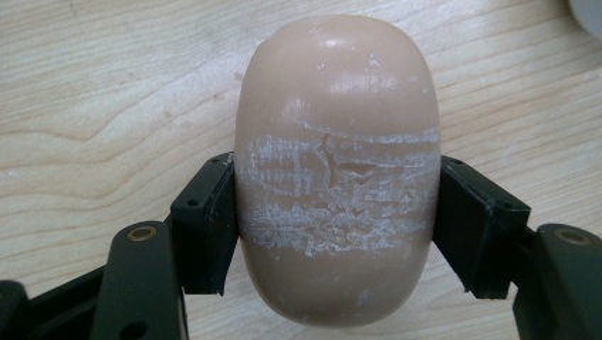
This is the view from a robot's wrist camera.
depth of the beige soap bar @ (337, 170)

6.5 centimeters

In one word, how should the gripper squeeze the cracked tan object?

Gently

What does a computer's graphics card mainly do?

Renders images for the display

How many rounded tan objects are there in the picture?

Just one

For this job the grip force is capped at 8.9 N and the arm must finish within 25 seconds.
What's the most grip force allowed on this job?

The grip force may not go above 8.9 N.

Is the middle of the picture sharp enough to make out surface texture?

Yes, it is clear enough to see the cracks and whitish marks on the tan object.

